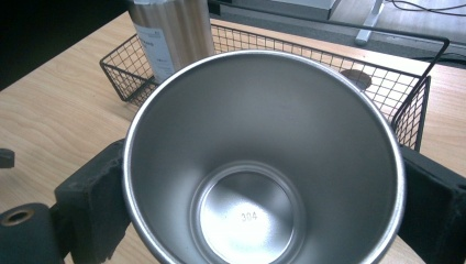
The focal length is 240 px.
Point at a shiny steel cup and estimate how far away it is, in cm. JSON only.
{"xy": [258, 165], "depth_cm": 11.7}
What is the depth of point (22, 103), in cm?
41.0
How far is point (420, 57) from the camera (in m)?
1.359
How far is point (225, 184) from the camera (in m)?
0.117
